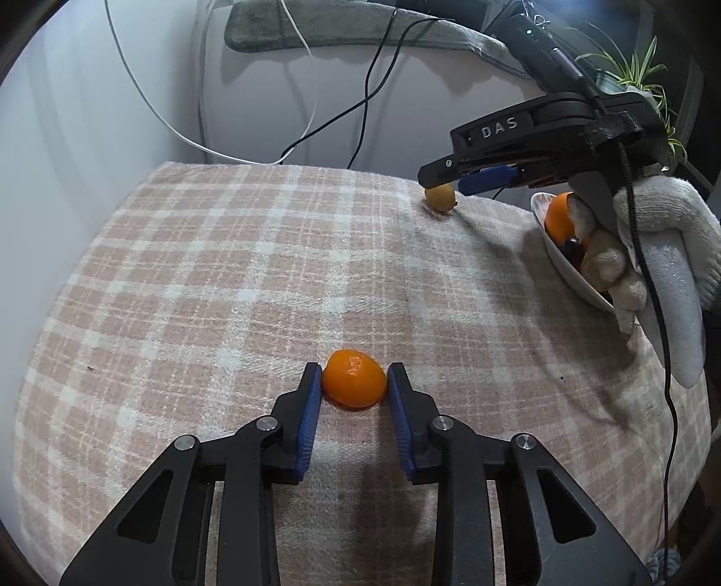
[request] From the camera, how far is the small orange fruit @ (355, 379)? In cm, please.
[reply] The depth is 11.0 cm.
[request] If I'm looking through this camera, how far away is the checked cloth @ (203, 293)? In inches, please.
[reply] Close to 5.5 in.
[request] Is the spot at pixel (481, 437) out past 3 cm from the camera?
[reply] Yep.
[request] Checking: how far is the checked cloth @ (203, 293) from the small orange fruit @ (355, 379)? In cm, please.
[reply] I get 9.8 cm.
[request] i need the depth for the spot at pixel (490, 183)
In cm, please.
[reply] Roughly 19.9 cm from the viewpoint.
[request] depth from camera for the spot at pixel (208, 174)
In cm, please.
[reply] About 21.4 cm from the camera.
